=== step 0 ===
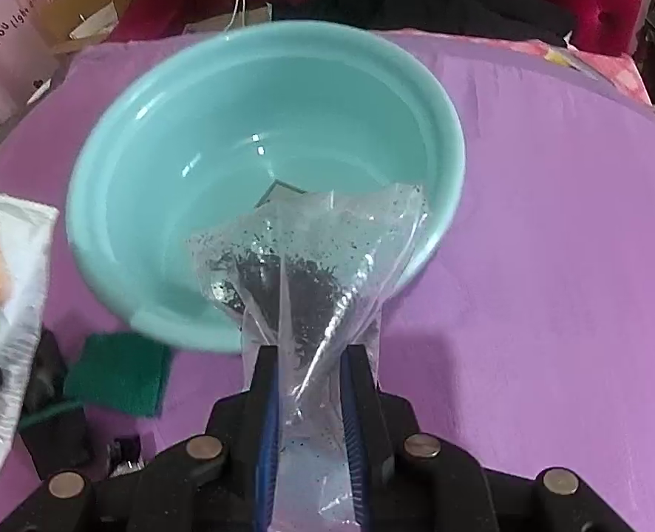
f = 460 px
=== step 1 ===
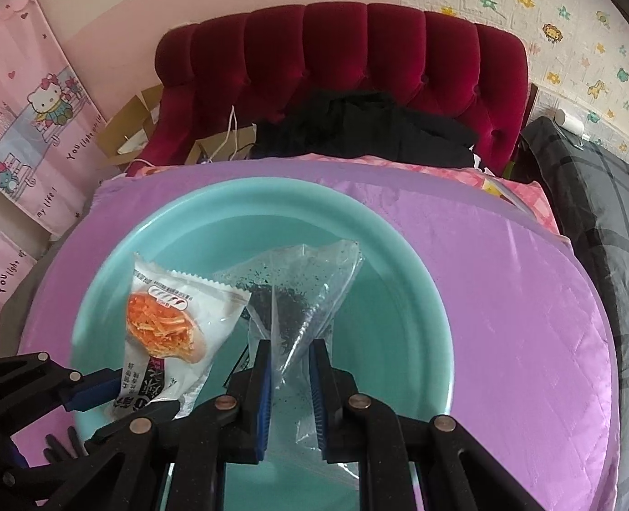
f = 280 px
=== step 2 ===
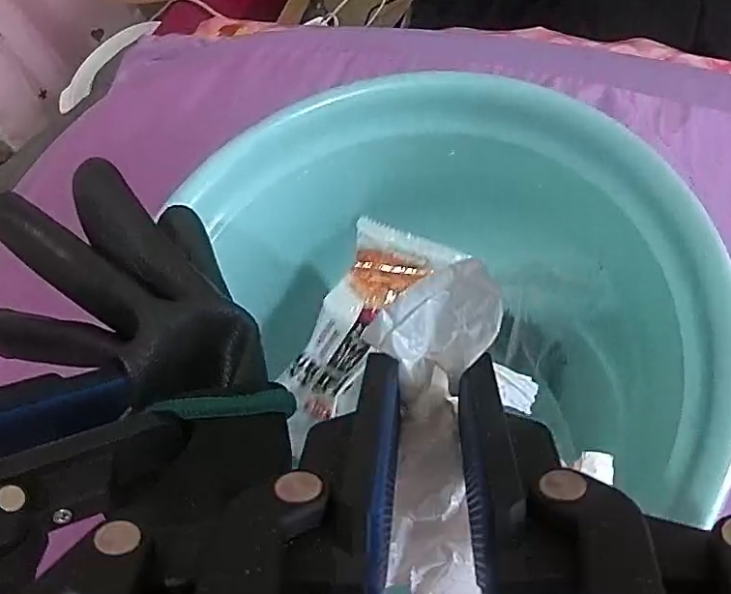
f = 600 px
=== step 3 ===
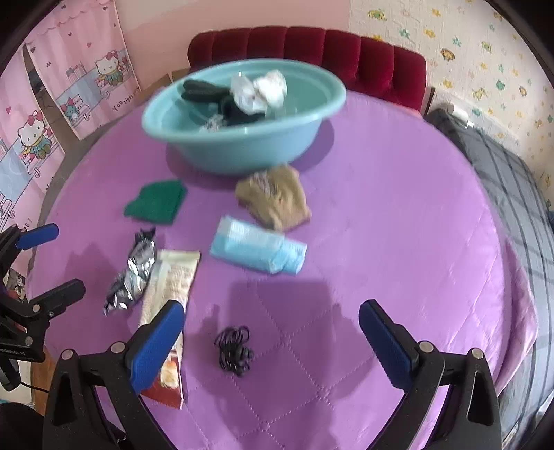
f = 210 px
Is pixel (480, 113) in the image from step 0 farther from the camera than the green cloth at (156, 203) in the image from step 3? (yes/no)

yes

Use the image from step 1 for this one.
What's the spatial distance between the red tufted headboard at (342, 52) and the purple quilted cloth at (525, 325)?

about 80.4 cm

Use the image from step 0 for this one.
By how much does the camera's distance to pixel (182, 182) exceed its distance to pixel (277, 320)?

about 24.6 cm

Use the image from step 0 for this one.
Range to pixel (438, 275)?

about 32.5 cm

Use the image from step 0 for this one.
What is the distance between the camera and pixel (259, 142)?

about 38.9 cm

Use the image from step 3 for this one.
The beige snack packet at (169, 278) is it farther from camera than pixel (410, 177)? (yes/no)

no

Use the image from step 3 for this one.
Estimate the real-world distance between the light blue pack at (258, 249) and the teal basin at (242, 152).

about 10.2 cm

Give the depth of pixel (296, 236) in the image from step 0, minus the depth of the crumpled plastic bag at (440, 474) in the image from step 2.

2.8 cm

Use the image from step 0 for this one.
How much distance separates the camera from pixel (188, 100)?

about 35.6 cm

